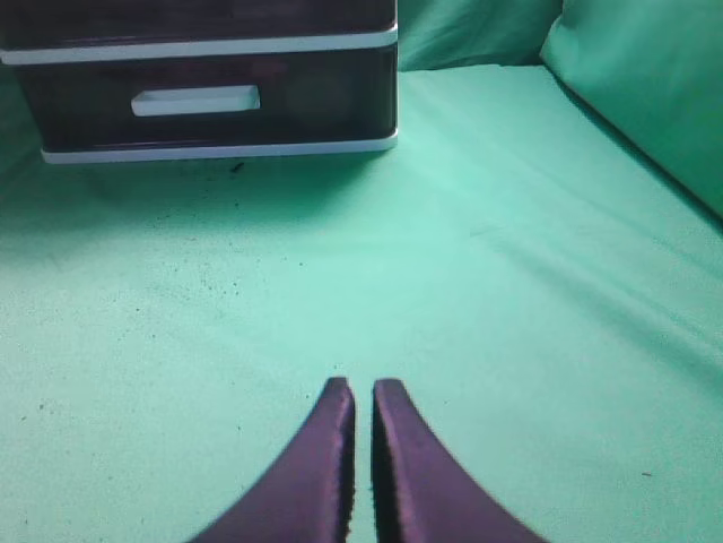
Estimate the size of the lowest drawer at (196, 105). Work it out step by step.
Physical size ≈ 31.4 cm
Edge pixels: (34, 114), (395, 94)
Size in the image = √((395 − 34)² + (114 − 94)²) = 362 px
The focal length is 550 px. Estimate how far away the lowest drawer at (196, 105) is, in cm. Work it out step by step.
Distance = focal length × physical size / size in the image = 550 × 31.4 / 362 = 47.7 cm
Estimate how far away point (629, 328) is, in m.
0.31
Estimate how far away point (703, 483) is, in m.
0.24
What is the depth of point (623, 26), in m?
0.48
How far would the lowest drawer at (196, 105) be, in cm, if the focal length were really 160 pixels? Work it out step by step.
Distance = focal length × physical size / size in the image = 160 × 31.4 / 362 = 13.9 cm
